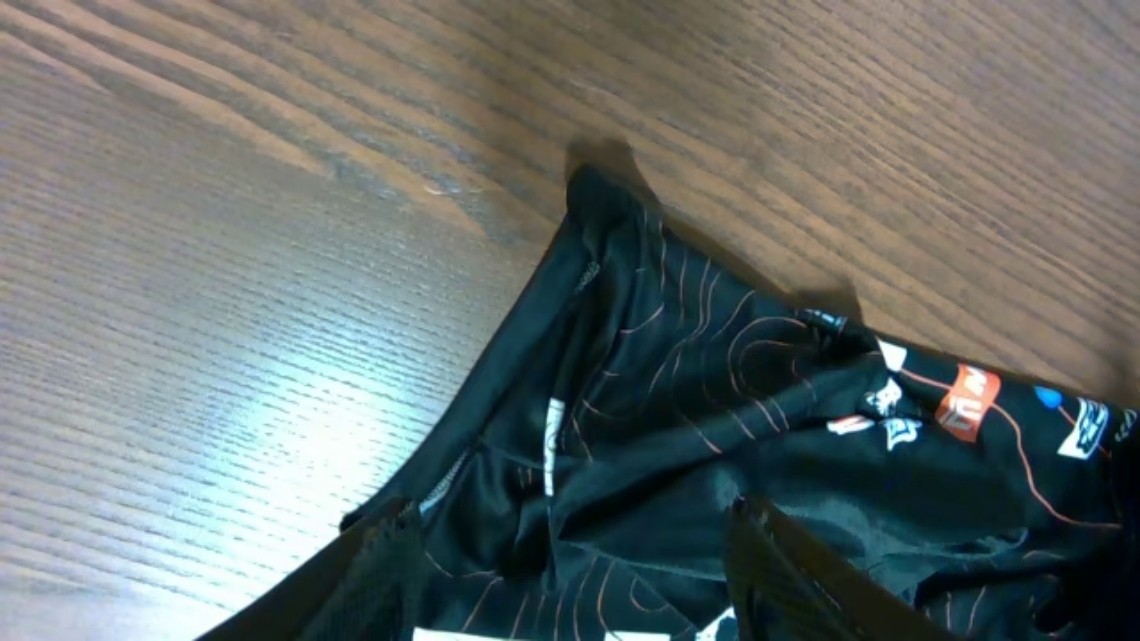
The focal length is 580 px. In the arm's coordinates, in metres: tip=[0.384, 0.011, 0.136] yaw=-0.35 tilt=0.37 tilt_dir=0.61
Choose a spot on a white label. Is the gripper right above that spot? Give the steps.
White label: pixel (556, 410)
Going straight down, the gripper lands at: (496, 350)
Error right in the picture ≈ 0.022 m
Error up in the picture ≈ -0.022 m
Picture right, in the arm's axes = (cos(yaw), sin(yaw)) = (cos(-0.35), sin(-0.35)) = (0.939, -0.343)
Picture up, in the arm's axes = (-sin(yaw), cos(yaw)) = (0.343, 0.939)
Move = error right * picture right + error up * picture up = 0.022 * (0.939, -0.343) + (-0.022) * (0.343, 0.939) = (0.013, -0.028) m
Goal = tip + move = (0.384, 0.011) + (0.013, -0.028) = (0.397, -0.017) m
Distance to move = sqrt(0.013^2 + (-0.028)^2) = 0.031 m
Lined up (within 0.02 m)? 0.031 >= 0.02, so no
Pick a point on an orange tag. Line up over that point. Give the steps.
Orange tag: pixel (964, 408)
Going straight down, the gripper lands at: (496, 350)
Error right in the picture ≈ 0.225 m
Error up in the picture ≈ -0.035 m
Picture right, in the arm's axes = (cos(yaw), sin(yaw)) = (cos(-0.35), sin(-0.35)) = (0.939, -0.343)
Picture up, in the arm's axes = (-sin(yaw), cos(yaw)) = (0.343, 0.939)
Move = error right * picture right + error up * picture up = 0.225 * (0.939, -0.343) + (-0.035) * (0.343, 0.939) = (0.199, -0.110) m
Goal = tip + move = (0.384, 0.011) + (0.199, -0.110) = (0.583, -0.099) m
Distance to move = sqrt(0.199^2 + (-0.110)^2) = 0.227 m
Lined up before the move (within 0.02 m)? 0.227 >= 0.02, so no
